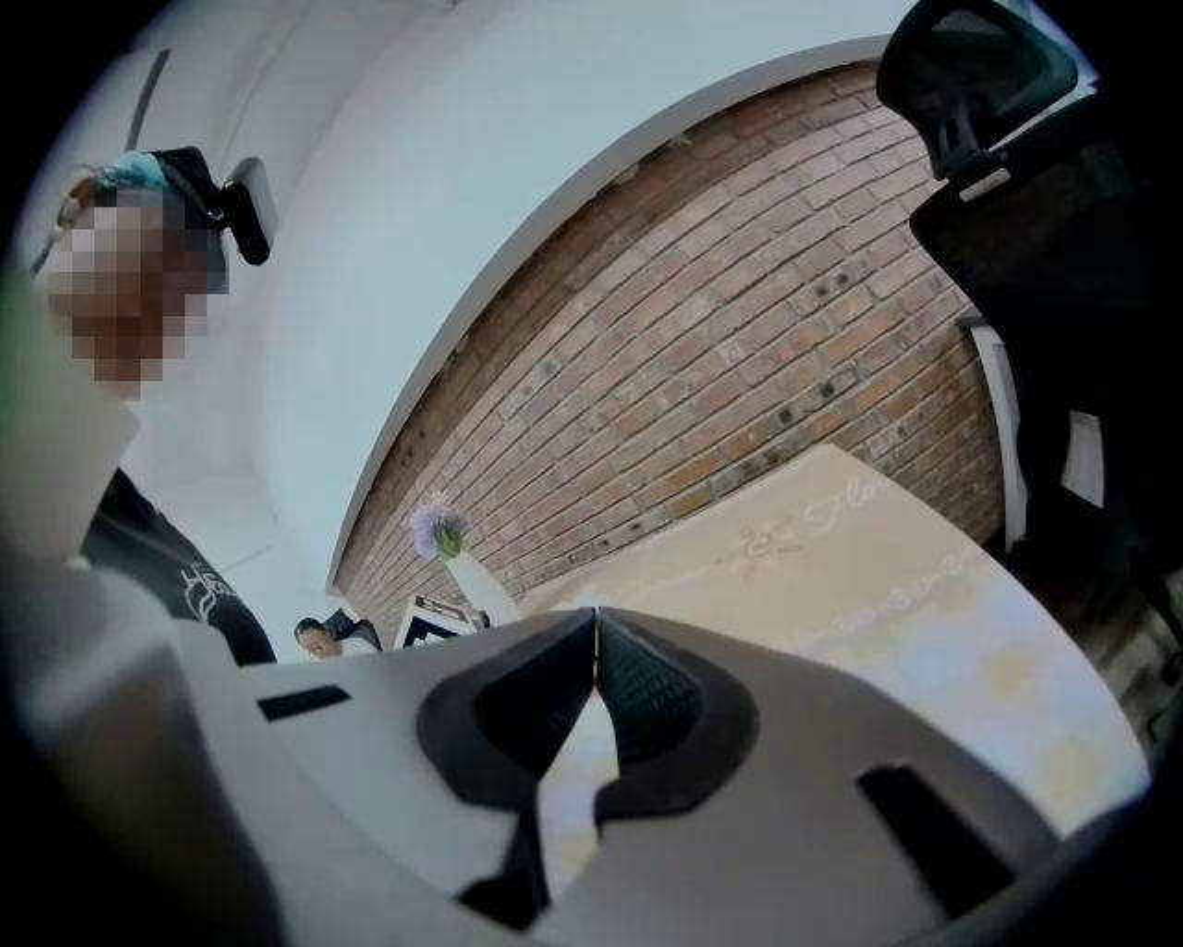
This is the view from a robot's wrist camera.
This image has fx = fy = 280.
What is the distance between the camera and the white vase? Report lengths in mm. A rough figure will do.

551

